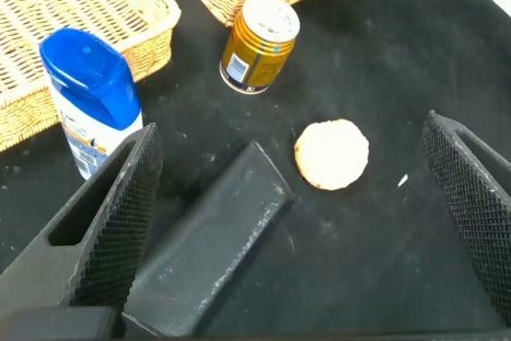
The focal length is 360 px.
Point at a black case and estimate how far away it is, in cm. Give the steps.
Position in the image: (207, 237)
Edge pixels: (180, 222), (239, 264)
Span in pixels = √((239 − 180)² + (264 − 222)²) = 72 px
Actual span ≈ 6.1 cm
Distance from the camera = focal length × actual span / span in pixels = 360 × 6.1 / 72 = 30.5 cm
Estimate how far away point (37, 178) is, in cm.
29.9
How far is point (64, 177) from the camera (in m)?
0.306
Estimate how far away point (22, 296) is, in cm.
6.4
